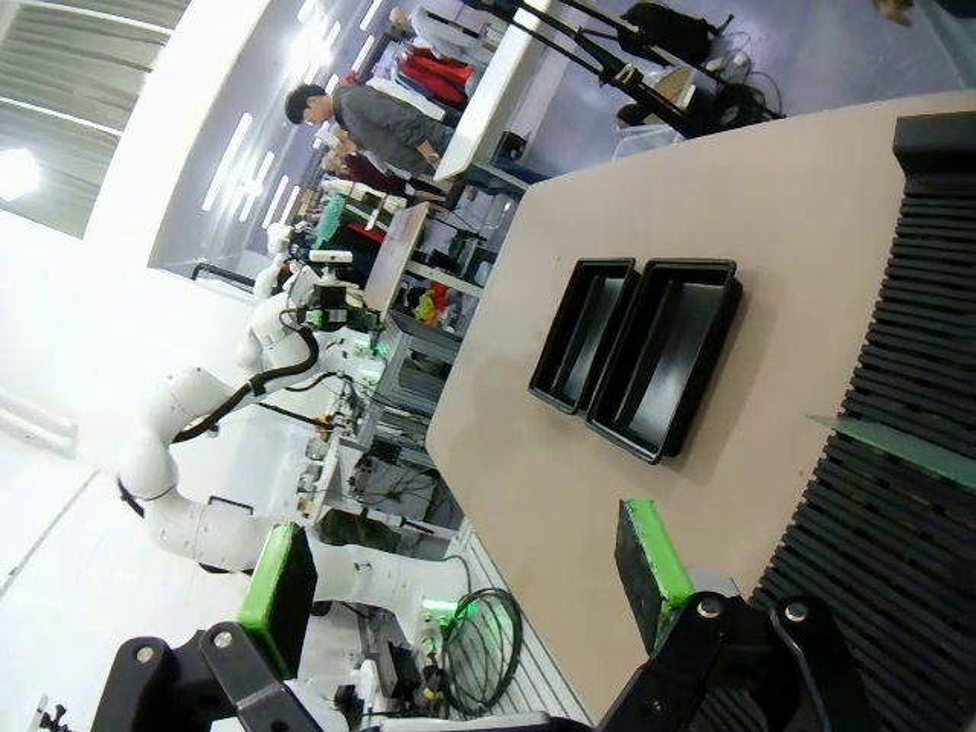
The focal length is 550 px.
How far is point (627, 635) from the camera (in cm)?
44.2
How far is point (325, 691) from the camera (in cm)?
122.9
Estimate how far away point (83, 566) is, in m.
2.739
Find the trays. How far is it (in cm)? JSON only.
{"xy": [665, 359], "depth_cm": 52.9}
